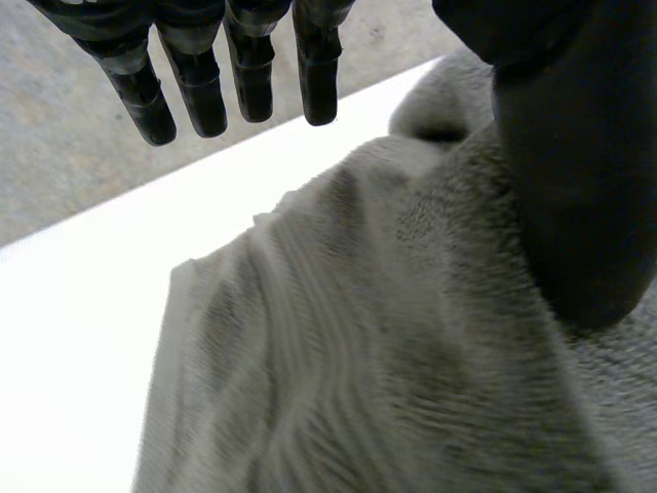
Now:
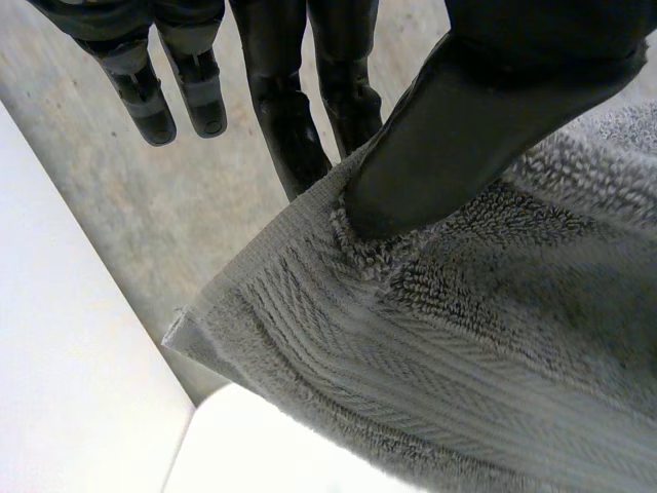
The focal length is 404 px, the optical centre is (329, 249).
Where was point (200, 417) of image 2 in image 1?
out of view
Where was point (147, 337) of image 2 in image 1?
out of view
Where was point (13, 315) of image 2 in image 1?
out of view
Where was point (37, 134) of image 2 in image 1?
out of view
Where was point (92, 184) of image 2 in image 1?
out of view
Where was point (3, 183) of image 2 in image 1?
out of view
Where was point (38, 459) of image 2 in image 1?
out of view
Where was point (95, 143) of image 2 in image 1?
out of view
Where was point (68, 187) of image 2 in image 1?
out of view
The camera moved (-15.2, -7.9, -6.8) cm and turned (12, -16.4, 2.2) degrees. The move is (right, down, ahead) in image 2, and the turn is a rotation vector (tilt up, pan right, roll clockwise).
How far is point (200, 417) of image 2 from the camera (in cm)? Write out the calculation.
Match in image 1: out of view, so can't triangulate
Depth by eye ≈ 66.5 cm
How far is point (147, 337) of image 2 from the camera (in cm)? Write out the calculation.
Match in image 1: out of view, so can't triangulate
Depth by eye ≈ 68.8 cm
